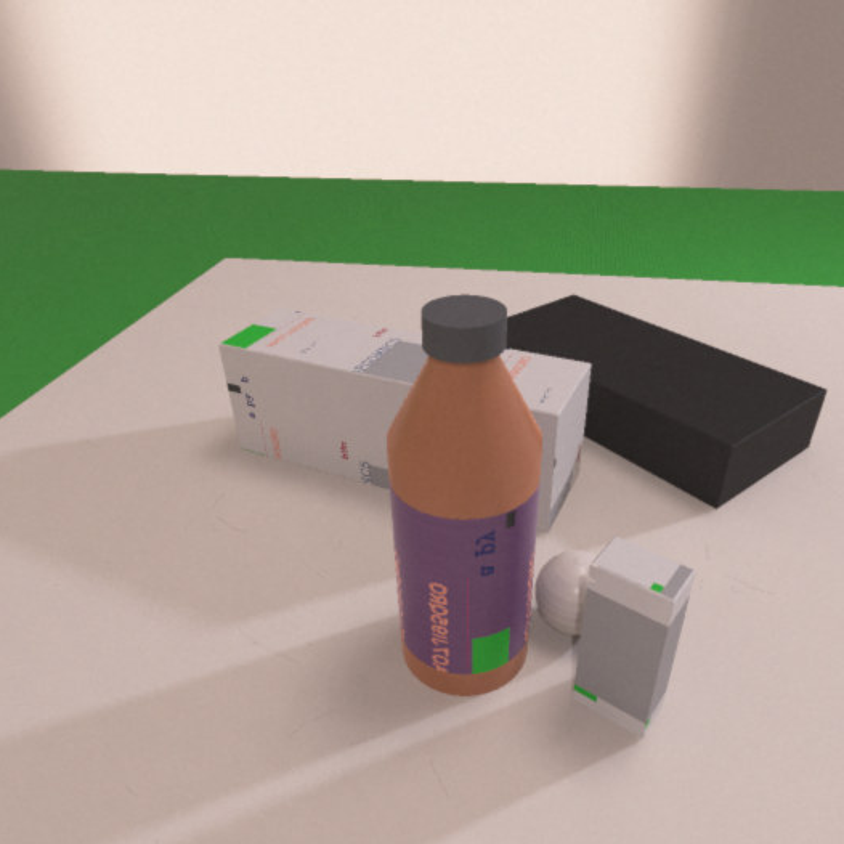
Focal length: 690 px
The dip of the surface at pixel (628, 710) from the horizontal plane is 90°.
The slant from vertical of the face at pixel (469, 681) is 0°.
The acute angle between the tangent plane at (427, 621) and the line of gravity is 0°.
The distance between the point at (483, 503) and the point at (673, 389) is 0.245 m.
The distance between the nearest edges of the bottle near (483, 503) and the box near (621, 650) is 0.027 m.
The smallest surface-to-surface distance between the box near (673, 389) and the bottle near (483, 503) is 0.151 m.
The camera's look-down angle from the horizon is 31°.
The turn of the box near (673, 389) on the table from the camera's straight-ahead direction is 35°.
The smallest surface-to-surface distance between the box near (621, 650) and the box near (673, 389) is 0.149 m.
